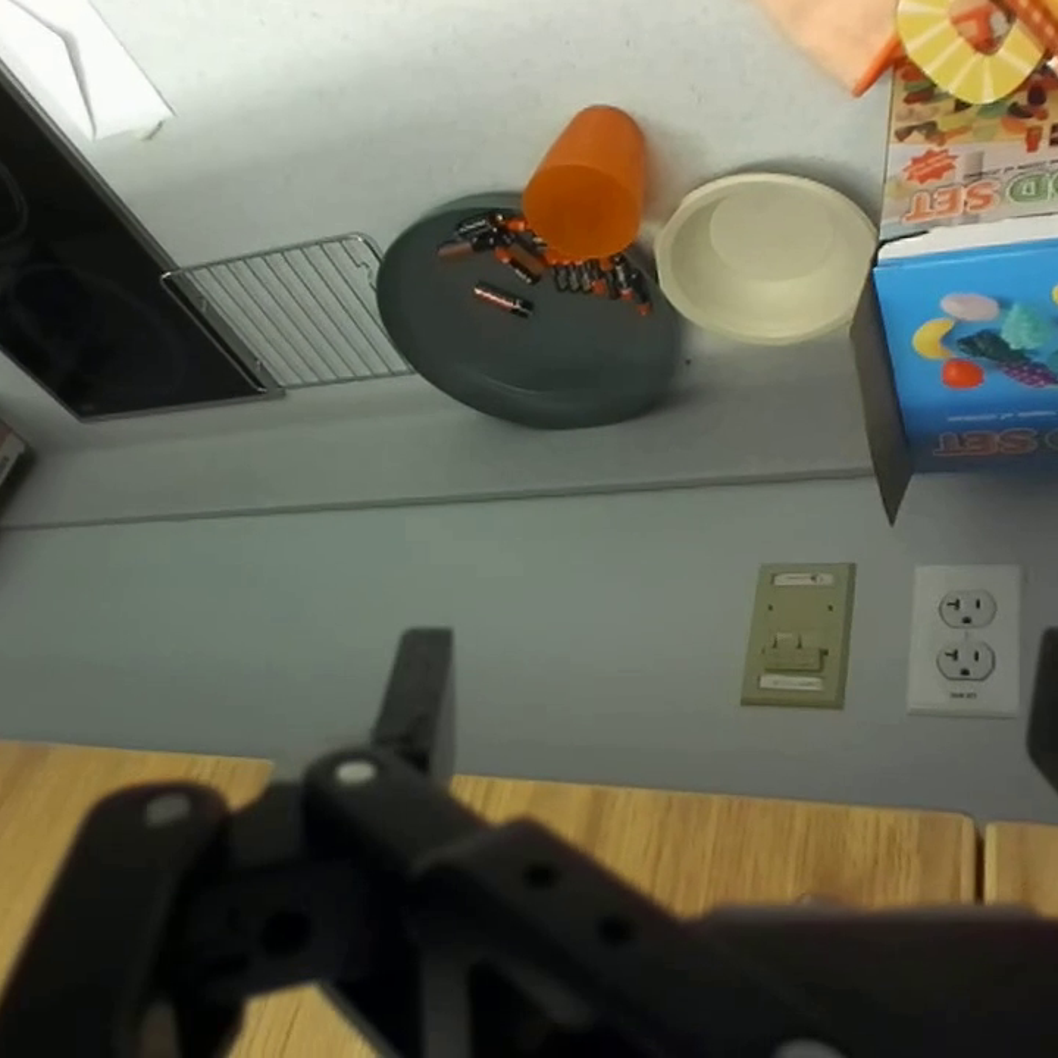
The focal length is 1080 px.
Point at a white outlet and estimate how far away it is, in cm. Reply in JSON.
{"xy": [964, 641], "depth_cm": 71.1}
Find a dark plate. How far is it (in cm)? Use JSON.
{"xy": [525, 351], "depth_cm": 93.2}
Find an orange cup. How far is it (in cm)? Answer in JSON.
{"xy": [588, 182], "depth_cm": 68.5}
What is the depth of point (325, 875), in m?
0.11
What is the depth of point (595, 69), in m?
0.71
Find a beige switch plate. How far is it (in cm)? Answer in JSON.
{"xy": [795, 635], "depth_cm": 76.7}
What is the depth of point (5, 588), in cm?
122.9
